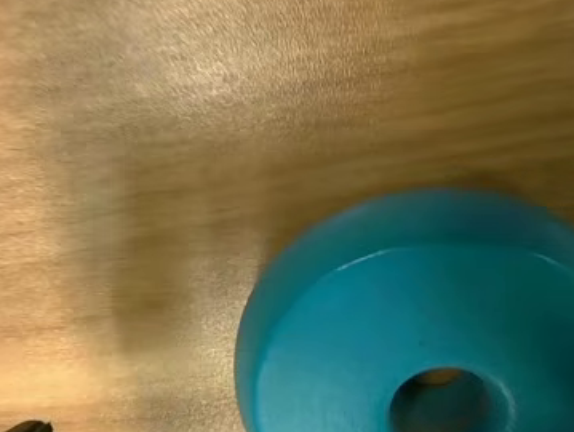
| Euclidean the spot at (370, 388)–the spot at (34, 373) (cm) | 6.6 |
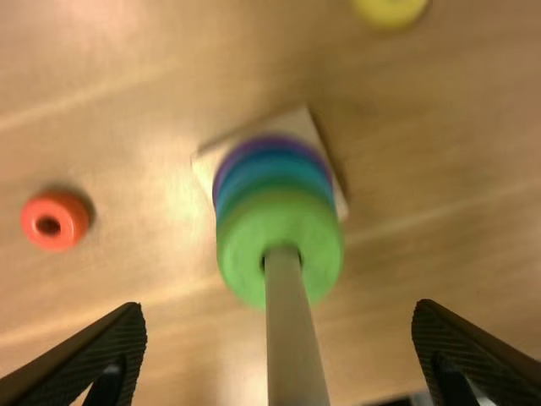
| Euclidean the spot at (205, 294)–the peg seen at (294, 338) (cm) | 20.1 |
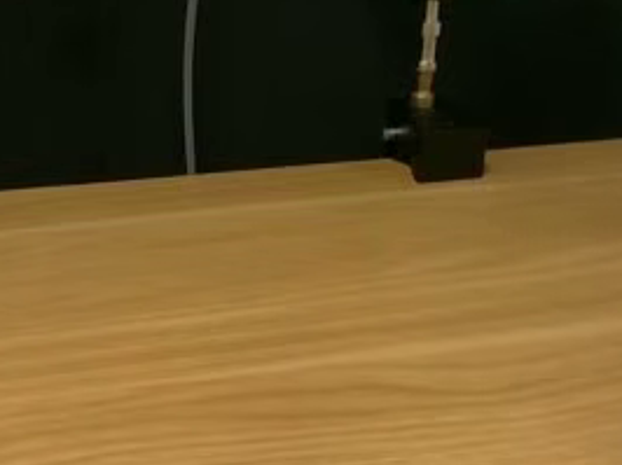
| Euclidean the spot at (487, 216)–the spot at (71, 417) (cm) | 30.1 |
